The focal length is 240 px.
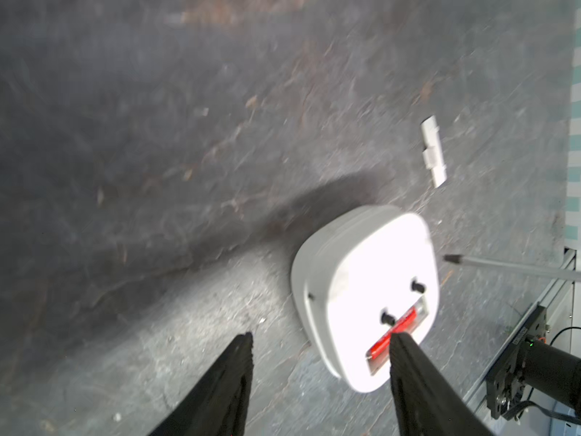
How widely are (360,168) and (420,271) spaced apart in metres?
0.075

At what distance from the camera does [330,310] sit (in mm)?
120

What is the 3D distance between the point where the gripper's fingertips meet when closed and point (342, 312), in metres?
0.032

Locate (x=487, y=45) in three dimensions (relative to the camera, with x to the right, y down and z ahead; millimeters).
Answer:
(204, -167, 226)

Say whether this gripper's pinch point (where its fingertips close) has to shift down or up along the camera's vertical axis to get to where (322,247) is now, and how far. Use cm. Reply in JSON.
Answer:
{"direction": "up", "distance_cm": 3.3}

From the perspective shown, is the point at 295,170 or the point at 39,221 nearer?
the point at 39,221

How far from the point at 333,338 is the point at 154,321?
8.4cm

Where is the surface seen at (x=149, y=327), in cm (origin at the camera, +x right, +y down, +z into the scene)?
(-6.3, 4.6, 11.9)

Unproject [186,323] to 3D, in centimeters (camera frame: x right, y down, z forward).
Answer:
(-5.0, 4.8, 12.6)

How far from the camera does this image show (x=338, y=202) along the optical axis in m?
0.160

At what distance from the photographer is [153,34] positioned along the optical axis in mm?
107

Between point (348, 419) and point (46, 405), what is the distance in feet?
0.582

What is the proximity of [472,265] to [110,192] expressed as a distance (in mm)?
322

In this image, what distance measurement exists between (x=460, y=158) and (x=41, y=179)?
28.8cm

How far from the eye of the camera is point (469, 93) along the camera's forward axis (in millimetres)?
220

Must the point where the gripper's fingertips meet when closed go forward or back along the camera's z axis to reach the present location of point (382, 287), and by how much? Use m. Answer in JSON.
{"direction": "forward", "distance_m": 0.038}

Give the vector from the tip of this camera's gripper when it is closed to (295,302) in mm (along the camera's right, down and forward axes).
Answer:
(-7, 0, 53)

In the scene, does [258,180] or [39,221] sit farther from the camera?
[258,180]

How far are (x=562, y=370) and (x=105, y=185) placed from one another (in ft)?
1.679

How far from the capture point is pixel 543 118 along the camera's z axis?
0.316 metres

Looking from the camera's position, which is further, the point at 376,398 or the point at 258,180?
the point at 376,398

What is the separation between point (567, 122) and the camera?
37.2 centimetres

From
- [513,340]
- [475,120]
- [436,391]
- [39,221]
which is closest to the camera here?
[436,391]

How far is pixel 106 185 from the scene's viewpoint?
106 millimetres

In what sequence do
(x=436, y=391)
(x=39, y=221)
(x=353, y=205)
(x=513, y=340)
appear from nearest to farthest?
1. (x=436, y=391)
2. (x=39, y=221)
3. (x=353, y=205)
4. (x=513, y=340)

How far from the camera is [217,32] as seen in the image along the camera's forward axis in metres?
0.117

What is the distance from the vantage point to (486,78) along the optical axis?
0.231m
